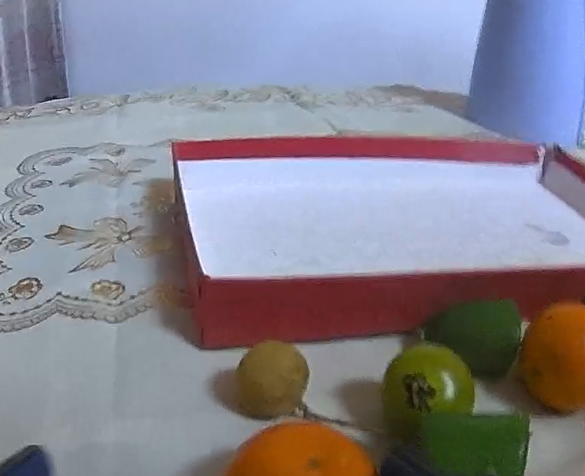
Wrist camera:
### Estimate the camera's range to the spot at pixel x=109, y=263. Measure in meters. No need to be exact. Reply in plain English.
The photo places the spot at pixel x=109, y=263 at a depth of 0.29 meters.

### Can you see whether the spot at pixel x=483, y=258 or the spot at pixel x=425, y=325 is farther from the camera? Reply in plain English.
From the camera's viewpoint, the farther of the spot at pixel x=483, y=258 and the spot at pixel x=425, y=325 is the spot at pixel x=483, y=258.

### What's the z-distance of the spot at pixel x=22, y=327 from the camera (meters)? No need to be exact. Reply in plain English.
The spot at pixel x=22, y=327 has a depth from the camera of 0.23 meters.

### How far away from the viewer does the spot at pixel x=213, y=210 sit (meters)? No need to be exact. Reply in plain English.
The distance between the lens and the spot at pixel x=213, y=210 is 0.35 meters.

